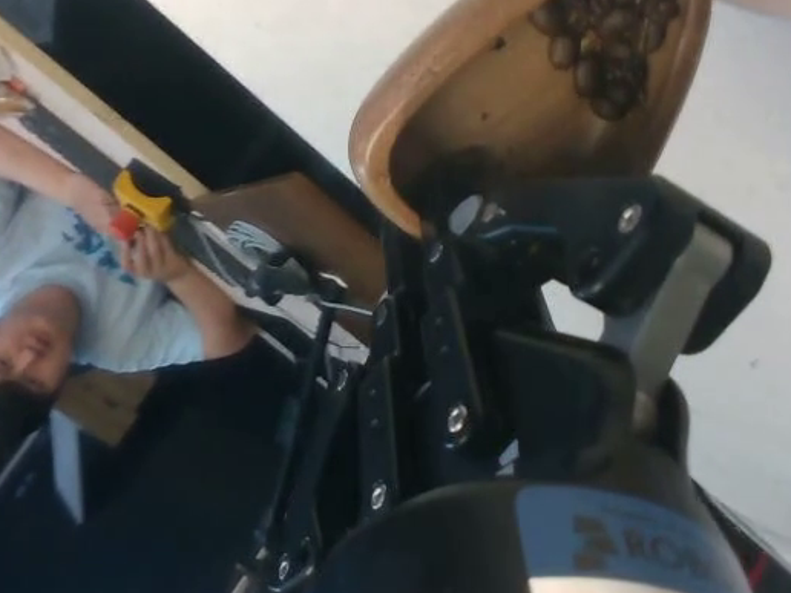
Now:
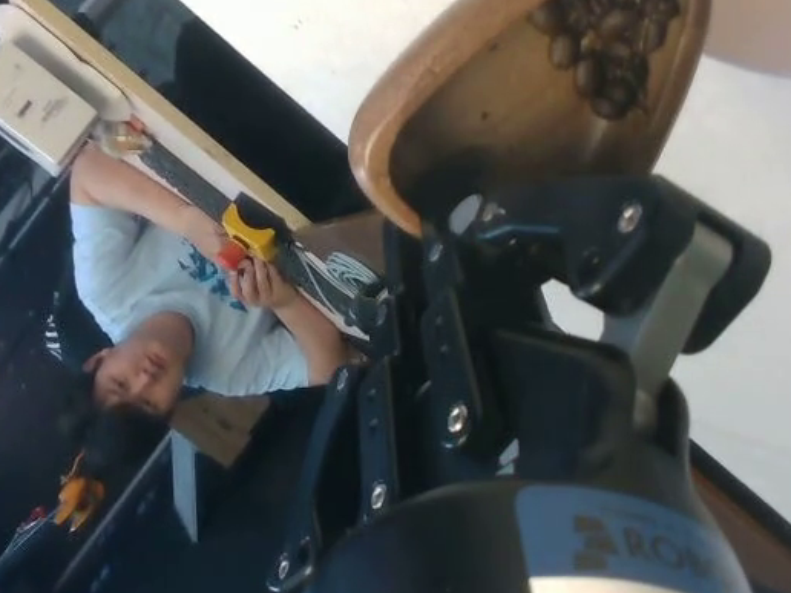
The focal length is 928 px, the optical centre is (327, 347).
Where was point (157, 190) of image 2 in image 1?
[39, 157]
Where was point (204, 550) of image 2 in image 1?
[91, 534]
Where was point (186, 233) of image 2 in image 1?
[71, 203]
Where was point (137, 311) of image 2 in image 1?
[18, 286]
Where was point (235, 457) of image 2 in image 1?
[122, 435]
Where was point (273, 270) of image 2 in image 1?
[166, 240]
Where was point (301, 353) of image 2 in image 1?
[194, 326]
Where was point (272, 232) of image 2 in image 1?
[168, 200]
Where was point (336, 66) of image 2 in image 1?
[260, 19]
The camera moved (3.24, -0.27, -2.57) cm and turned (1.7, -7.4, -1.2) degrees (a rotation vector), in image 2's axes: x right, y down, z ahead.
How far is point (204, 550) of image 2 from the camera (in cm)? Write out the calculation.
In image 1: (91, 534)
Lens distortion: small
With the camera's turn undone = (91, 534) rotated by (-1.7, 7.4, 1.2) degrees = (210, 554)
Shift in x = 210 - 204 = 6 px, too small to triangulate
Estimated depth: about 361.9 cm
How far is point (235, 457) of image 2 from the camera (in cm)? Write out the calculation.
In image 1: (122, 435)
Lens distortion: small
With the camera's turn undone = (122, 435) rotated by (-1.7, 7.4, 1.2) degrees = (242, 458)
Shift in x = 242 - 235 = 7 px, too small to triangulate
Estimated depth: about 368.0 cm
